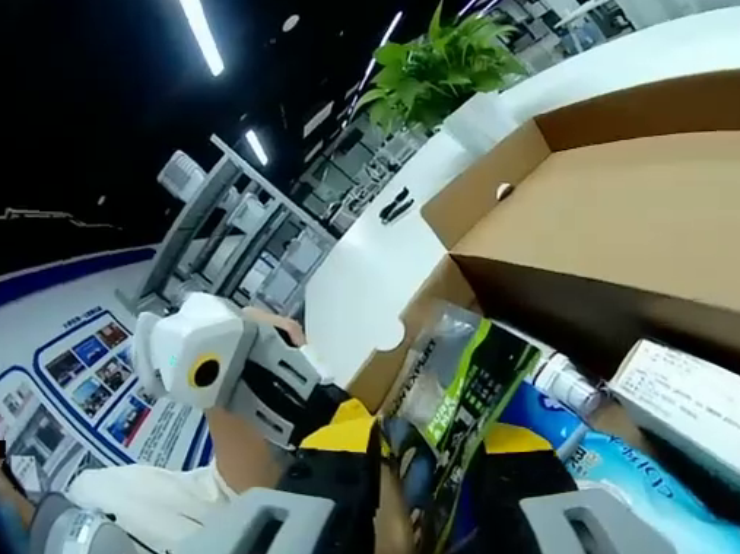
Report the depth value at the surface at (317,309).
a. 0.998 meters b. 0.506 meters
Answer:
a. 0.998 meters
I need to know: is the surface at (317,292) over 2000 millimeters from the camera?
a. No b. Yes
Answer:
a. No
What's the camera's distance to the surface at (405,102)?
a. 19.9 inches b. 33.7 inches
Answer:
a. 19.9 inches
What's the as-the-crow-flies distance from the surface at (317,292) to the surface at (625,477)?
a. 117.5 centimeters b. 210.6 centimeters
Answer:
a. 117.5 centimeters
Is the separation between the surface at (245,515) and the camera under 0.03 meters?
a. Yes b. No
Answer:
b. No
